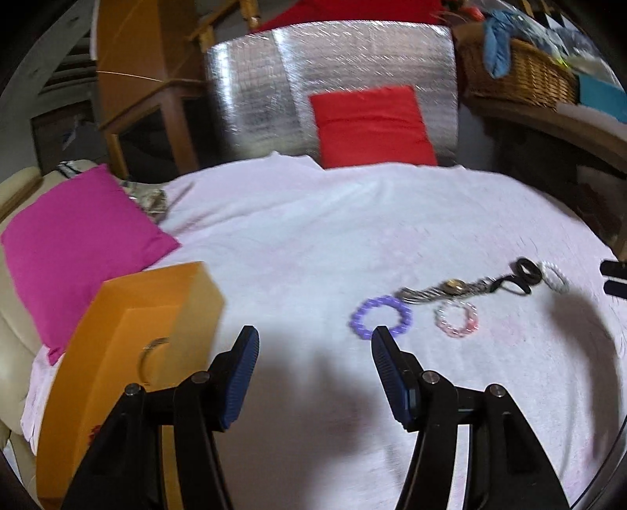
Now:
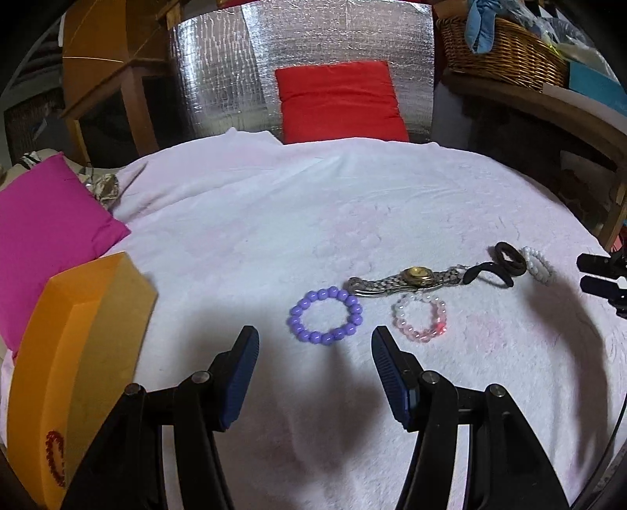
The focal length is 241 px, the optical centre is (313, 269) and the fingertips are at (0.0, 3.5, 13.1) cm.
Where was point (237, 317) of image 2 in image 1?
[306, 322]
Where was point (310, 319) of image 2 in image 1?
[370, 322]
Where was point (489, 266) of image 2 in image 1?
[511, 277]
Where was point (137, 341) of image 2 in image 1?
[207, 343]
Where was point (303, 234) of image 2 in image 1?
[356, 253]
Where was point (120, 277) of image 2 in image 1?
[199, 283]
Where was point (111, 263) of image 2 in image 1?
[190, 270]
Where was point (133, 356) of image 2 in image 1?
[204, 355]
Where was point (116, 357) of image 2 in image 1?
[191, 356]
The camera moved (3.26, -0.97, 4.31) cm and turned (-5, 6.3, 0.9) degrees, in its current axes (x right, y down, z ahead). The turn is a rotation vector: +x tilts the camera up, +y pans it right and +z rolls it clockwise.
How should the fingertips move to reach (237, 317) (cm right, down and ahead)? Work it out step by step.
Match in image 1: (306, 322)
Lens distortion: too large to triangulate
Depth ≈ 20.0 cm
Right of the camera ≈ -6.6 cm
Down from the camera ≈ 4.3 cm
From the fingertips = (right, down, depth) - fingertips = (-6.6, 4.3, 20.0) - (0.0, 3.5, 13.1) = (-6.6, 0.8, 6.9) cm
Between the fingers? no
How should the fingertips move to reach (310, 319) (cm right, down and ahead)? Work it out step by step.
Match in image 1: (370, 322)
Lens distortion: small
Without the rotation = (370, 322) rotated by (5, -6.3, -0.9) degrees = (343, 299)
Shift in x = 343 - 310 = 33 px
Pixels from centre = 343 - 313 = 30 px
Depth = (focal length * move right - pixels from centre * move ahead) / shift = (241 * 3.26 - 30 * 4.31) / 33 = (785.66 - 129.3) / 33 = 656.36 / 33 = 19.9 cm
Right of the camera ≈ -0.2 cm
Down from the camera ≈ 4.3 cm
From the fingertips = (right, down, depth) - fingertips = (-0.2, 4.3, 19.9) - (0.0, 3.5, 13.1) = (-0.2, 0.8, 6.8) cm
Between the fingers? no
